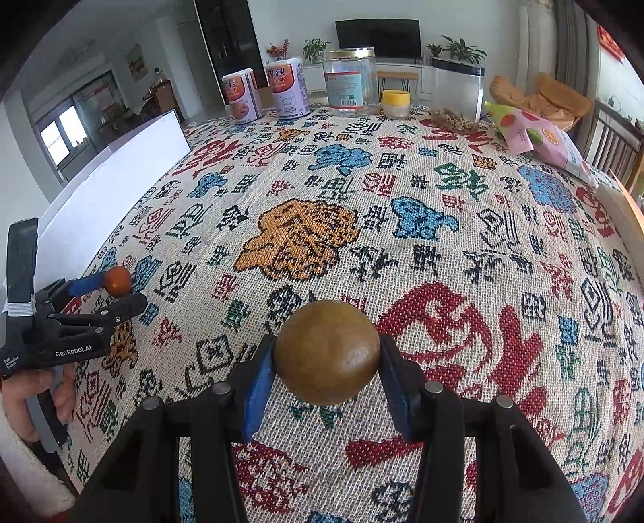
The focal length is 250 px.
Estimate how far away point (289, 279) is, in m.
0.169
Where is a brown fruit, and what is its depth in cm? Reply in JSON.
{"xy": [117, 284], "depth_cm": 17.0}
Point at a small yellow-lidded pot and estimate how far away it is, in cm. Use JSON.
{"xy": [397, 100], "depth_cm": 30.1}
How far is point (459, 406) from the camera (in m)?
0.061
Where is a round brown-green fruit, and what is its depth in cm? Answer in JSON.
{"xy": [327, 347], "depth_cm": 9.3}
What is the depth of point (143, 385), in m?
0.131
